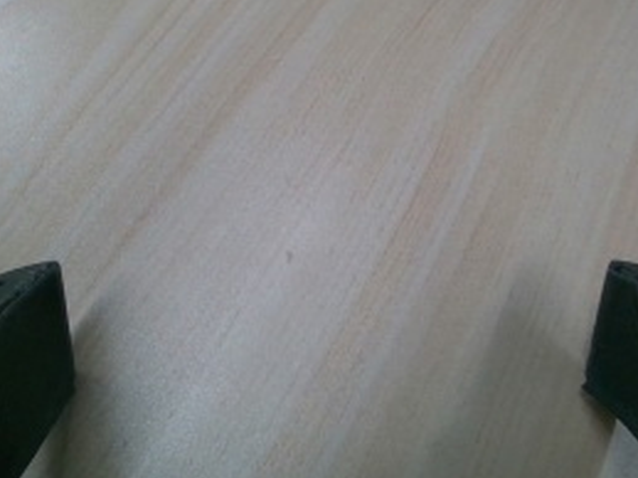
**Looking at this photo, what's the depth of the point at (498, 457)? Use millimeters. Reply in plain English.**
Along the camera's viewing axis, the point at (498, 457) is 95 millimeters out.

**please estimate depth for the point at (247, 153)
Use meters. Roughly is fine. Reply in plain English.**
The range from the camera to the point at (247, 153) is 0.12 meters.

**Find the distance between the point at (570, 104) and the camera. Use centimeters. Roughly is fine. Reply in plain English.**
The camera is separated from the point at (570, 104) by 13 centimeters.

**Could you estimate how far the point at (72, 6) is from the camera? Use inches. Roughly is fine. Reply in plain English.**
The distance from the camera to the point at (72, 6) is 5 inches.

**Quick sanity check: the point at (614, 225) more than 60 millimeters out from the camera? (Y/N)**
Y

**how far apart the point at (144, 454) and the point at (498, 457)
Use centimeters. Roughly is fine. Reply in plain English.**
The segment joining the point at (144, 454) and the point at (498, 457) has a length of 6 centimeters.

